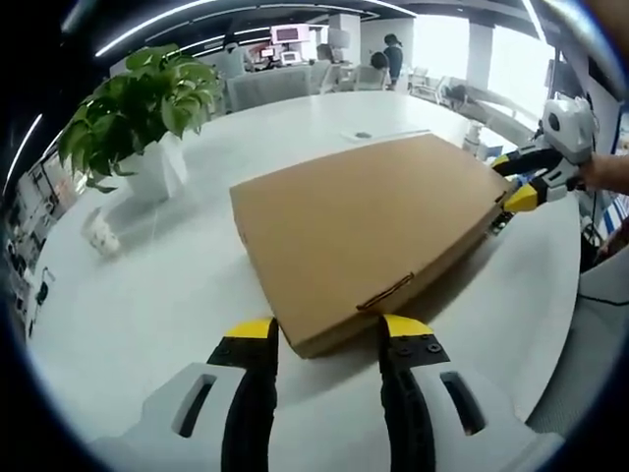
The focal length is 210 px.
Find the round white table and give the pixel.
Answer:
(147,295)

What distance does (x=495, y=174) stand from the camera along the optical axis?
19.5 cm

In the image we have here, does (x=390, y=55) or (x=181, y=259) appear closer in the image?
(x=181, y=259)

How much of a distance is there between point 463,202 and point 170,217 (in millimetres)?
425

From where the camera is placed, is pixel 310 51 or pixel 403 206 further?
pixel 310 51

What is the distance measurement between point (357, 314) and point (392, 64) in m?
3.49

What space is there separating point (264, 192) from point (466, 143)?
35.9 cm

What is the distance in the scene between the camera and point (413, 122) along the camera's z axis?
0.57 meters

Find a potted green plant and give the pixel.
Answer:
[138, 113]

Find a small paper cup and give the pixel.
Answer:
(101, 231)

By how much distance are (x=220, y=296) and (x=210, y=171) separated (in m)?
0.31

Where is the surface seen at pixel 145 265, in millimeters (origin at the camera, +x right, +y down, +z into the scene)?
(-273, 57, 229)

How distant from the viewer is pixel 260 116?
2.167 ft

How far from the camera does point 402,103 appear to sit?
76.8cm

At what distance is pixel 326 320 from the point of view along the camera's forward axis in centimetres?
9.8

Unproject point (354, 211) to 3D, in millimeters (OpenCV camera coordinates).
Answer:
(22, -12, 151)

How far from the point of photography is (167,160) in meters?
0.30

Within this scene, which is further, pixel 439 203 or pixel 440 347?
pixel 439 203

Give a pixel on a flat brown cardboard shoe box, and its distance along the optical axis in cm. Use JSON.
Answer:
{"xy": [369, 221], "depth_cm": 14.4}

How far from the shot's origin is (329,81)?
215.8 cm

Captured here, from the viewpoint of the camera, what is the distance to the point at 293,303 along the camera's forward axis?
10.6 cm
